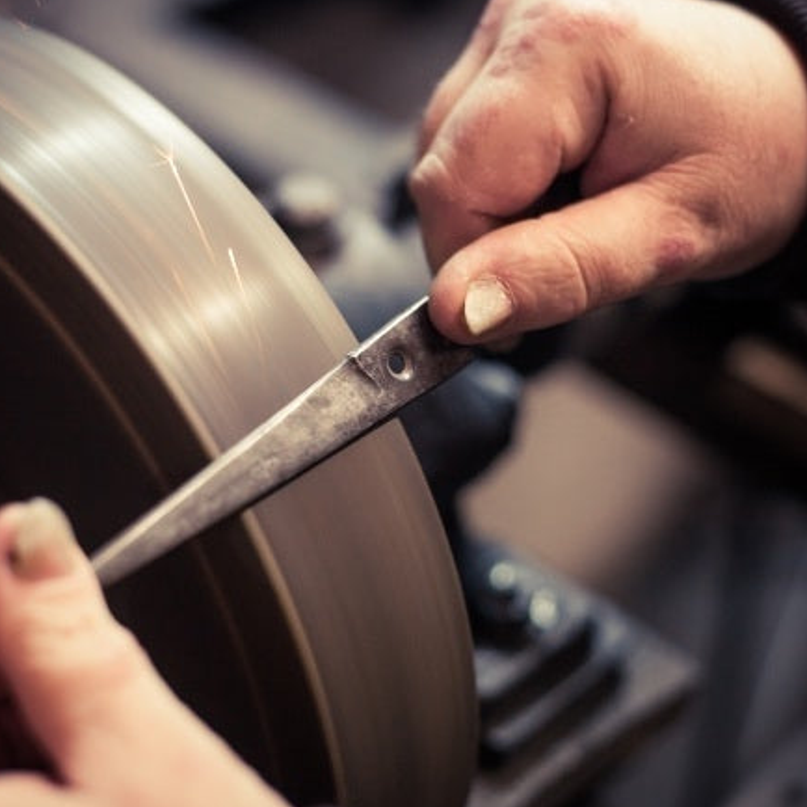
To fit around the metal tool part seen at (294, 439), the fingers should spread 1.3 centimetres.
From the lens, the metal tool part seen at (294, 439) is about 36.7 centimetres away.
